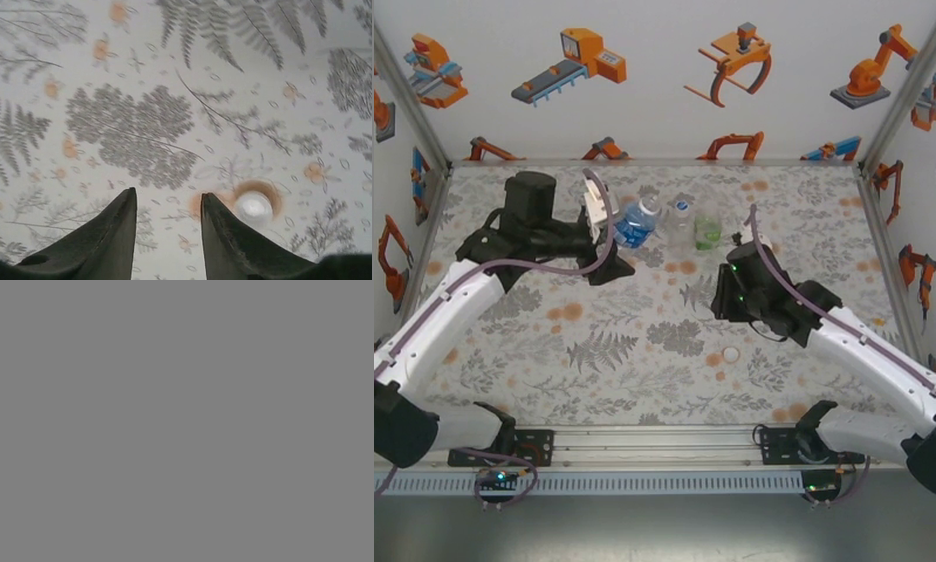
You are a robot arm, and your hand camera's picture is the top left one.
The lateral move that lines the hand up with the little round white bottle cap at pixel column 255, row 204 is 70mm to the right.
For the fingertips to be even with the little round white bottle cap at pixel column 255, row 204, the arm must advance 70mm.
